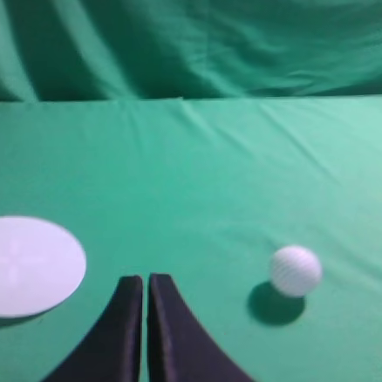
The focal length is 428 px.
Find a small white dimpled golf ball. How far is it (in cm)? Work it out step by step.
Pixel: (296, 271)
Opposite edges: (296, 245), (296, 297)
Apparent size = 297 - 245 = 52 px
True size ~ 4.2 cm
Depth = focal length * true size / apparent size = 428 * 4.2 / 52 = 34.6 cm
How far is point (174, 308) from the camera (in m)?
0.096
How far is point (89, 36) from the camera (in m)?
0.706
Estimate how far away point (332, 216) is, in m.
0.455
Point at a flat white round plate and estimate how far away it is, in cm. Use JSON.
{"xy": [12, 265], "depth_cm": 36.1}
